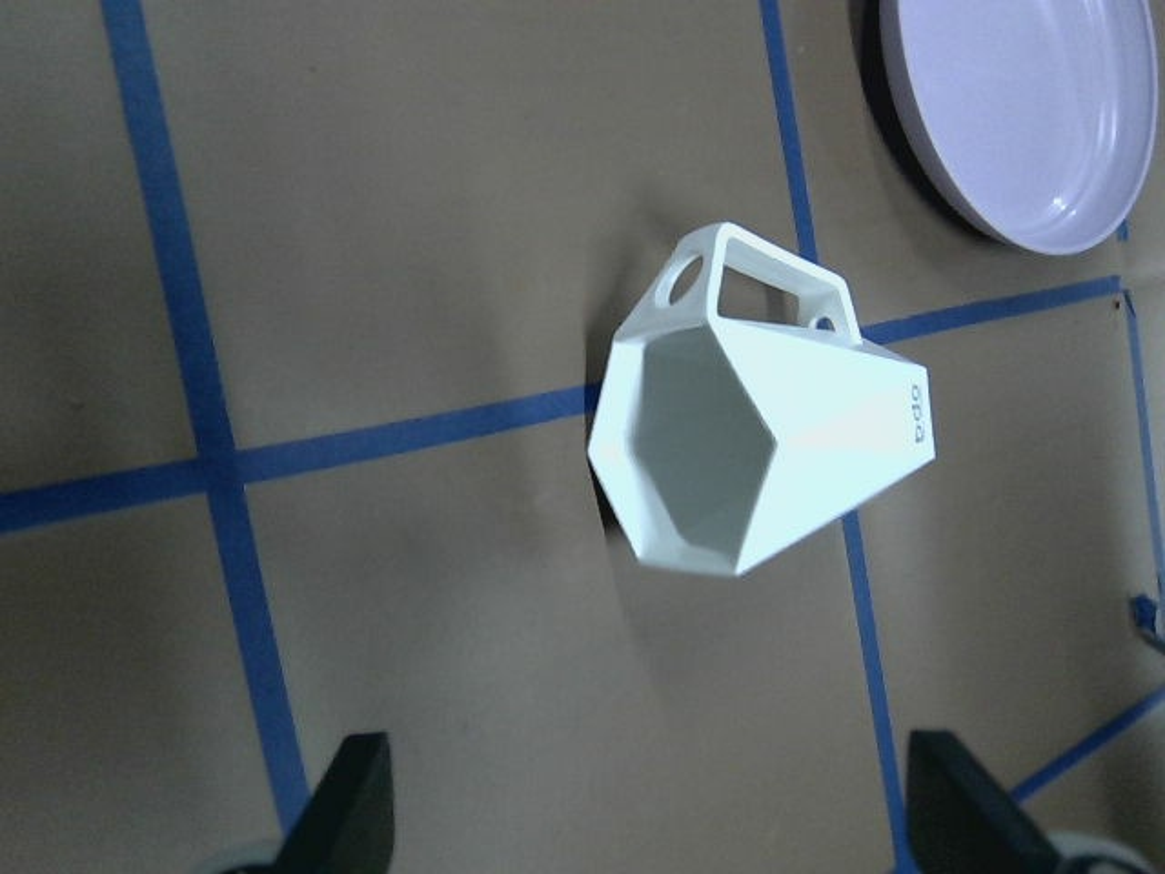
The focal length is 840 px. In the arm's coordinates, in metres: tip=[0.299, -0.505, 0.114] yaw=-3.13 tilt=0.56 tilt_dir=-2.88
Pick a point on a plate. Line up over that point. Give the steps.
Plate: pixel (1025, 99)
Where the gripper would land: (436, 638)
Gap right in the image ≈ 0.314 m
Gap up in the image ≈ 0.233 m
Image right, in the arm's axes = (cos(yaw), sin(yaw)) = (cos(-3.13), sin(-3.13)) = (-1.000, -0.012)
Image up, in the arm's axes = (-sin(yaw), cos(yaw)) = (0.012, -1.000)
Move = gap right × image right + gap up × image up = 0.314 × (-1.000, -0.012) + 0.233 × (0.012, -1.000) = (-0.311, -0.237) m
Goal = tip + move = (0.299, -0.505) + (-0.311, -0.237) = (-0.012, -0.742) m
Distance to move = √((-0.311)² + (-0.237)²) = 0.391 m
Lined up before the move (within 0.02 m)? 0.391 ≥ 0.02, so no
